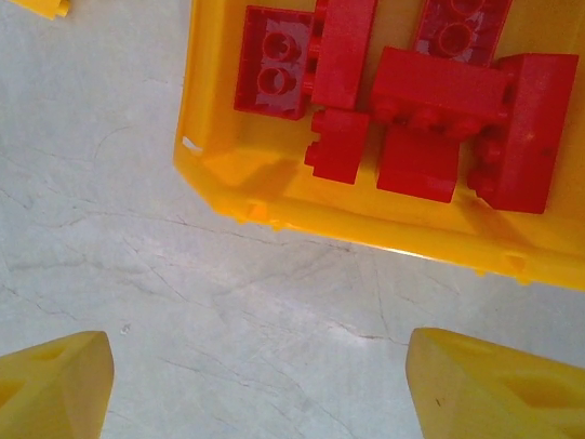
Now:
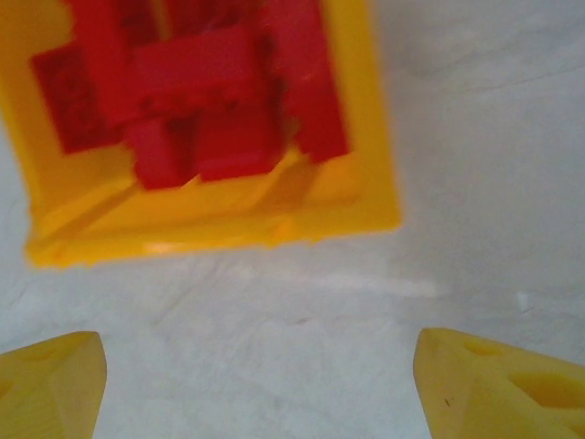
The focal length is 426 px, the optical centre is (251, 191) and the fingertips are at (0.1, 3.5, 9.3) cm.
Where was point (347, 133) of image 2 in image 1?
[548, 199]
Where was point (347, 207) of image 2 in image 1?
out of view
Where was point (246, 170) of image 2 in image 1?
[431, 193]
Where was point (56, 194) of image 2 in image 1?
[214, 142]
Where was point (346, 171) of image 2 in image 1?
[547, 229]
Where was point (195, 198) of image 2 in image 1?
[371, 200]
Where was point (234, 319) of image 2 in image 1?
[303, 316]
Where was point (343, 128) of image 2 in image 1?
[548, 194]
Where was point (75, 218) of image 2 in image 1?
[249, 177]
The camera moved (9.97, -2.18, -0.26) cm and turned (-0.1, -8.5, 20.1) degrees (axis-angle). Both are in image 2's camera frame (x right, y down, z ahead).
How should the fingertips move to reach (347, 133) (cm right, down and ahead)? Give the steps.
Same point in image 1: (548, 199)
Lens distortion: small
Without the rotation = (548, 199) rotated by (0.1, 8.5, -20.1) degrees = (634, 72)
Disparity in x = 634 − 347 = 287 px
Pixels from centre = 634 − 251 = 383 px
Depth = (focal length × move right − pixels from centre × move ahead) / disparity = (426 × 9.97 − 383 × (-0.26)) / 287 = (4247.22 − (-99.58)) / 287 = 4346.8 / 287 = 15.1 cm
Right of the camera = (x − centre x) × depth / focal length = (347 − 251) × 15.1 / 426 = 3.4 cm
Down from the camera = (y − centre y) × depth / focal length = (133 − 191) × 15.1 / 426 = -2.1 cm
From the fingertips = (right, down, depth) − fingertips = (3.4, -2.1, 15.1) − (0.1, 3.5, 9.3) = (3.3, -5.6, 5.8) cm
Between the fingers? no
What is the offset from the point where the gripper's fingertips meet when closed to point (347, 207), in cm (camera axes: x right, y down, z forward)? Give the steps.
Same point in image 1: out of view, so can't triangulate
Depth ≈ 11.9 cm
Right of the camera = (x − centre x) × depth / focal length = (347 − 251) × 11.9 / 426 = 2.7 cm
Down from the camera = (y − centre y) × depth / focal length = (207 − 191) × 11.9 / 426 = 0.4 cm
From the fingertips = (right, down, depth) − fingertips = (2.7, 0.4, 11.9) − (0.1, 3.5, 9.3) = (2.6, -3.1, 2.6) cm
Between the fingers? no
